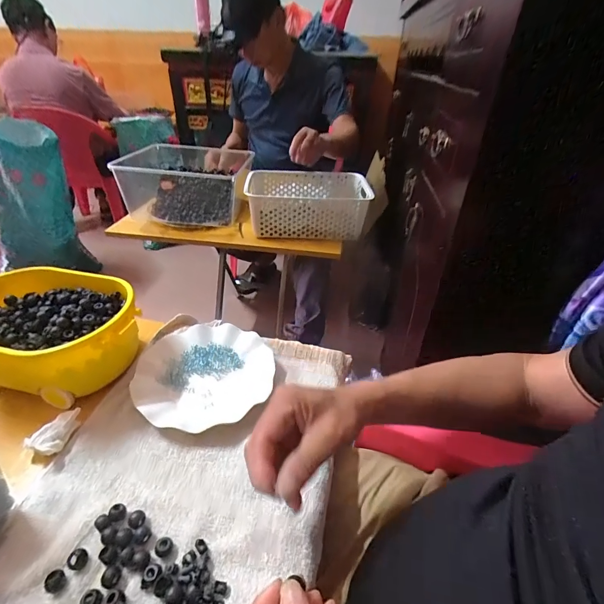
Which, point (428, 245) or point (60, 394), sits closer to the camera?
point (60, 394)

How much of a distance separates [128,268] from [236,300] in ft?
2.718

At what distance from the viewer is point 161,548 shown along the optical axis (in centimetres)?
31.5

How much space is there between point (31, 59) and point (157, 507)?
1.921 metres

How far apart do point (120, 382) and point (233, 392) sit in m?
0.161

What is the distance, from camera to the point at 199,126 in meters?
1.783

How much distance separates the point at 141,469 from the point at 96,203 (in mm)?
2279

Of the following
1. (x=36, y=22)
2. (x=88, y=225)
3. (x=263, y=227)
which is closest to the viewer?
(x=263, y=227)

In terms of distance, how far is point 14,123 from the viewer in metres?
1.452

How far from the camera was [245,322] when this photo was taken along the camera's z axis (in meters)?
1.521

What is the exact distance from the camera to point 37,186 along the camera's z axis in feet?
3.836

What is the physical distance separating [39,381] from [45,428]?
56mm

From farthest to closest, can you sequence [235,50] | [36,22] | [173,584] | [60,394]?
1. [36,22]
2. [235,50]
3. [60,394]
4. [173,584]

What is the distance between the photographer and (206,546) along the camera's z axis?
12.67 inches

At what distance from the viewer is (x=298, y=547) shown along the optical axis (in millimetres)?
325

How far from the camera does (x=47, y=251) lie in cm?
140.6

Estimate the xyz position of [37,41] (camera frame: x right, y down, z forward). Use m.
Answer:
(-1.151, -1.132, 1.502)

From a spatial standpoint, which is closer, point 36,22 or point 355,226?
point 355,226

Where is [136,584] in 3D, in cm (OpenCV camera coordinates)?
(-14.3, 24.4, 30.0)

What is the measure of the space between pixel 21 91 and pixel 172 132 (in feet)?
2.174

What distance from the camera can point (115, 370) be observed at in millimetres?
455

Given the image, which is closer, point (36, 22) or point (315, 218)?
point (315, 218)

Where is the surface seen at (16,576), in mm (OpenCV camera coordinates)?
(-245, 236, 297)
